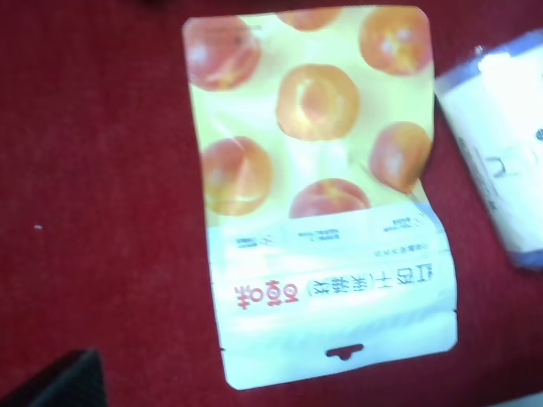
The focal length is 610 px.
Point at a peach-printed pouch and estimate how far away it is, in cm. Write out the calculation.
Location: (332, 262)
Opposite edges: (205, 205), (419, 181)
Size in pixels = √((419 - 205)² + (205 - 181)²) = 215 px
Actual size ≈ 12.5 cm
Distance from the camera = focal length · actual size / size in pixels = 610 · 12.5 / 215 = 35.5 cm
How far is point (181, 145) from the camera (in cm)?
34.4
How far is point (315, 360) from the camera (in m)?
0.345
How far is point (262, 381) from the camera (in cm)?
34.4
